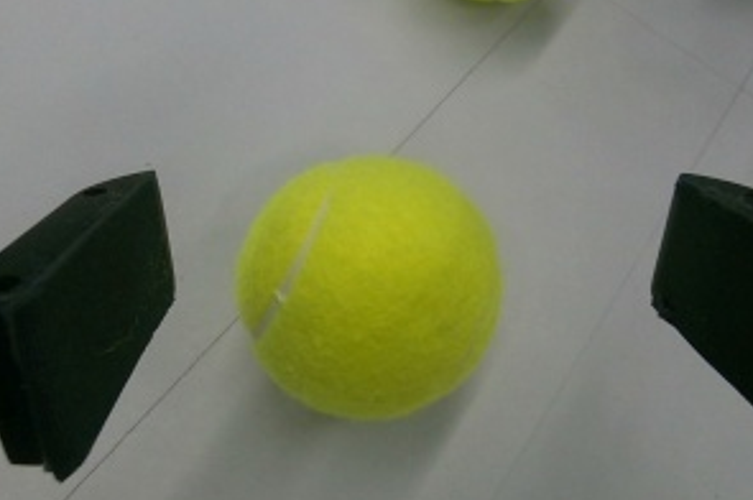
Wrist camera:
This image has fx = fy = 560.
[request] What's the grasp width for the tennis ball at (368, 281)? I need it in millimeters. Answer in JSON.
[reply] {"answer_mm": 61}
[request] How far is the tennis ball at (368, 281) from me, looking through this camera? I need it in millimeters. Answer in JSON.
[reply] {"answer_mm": 113}
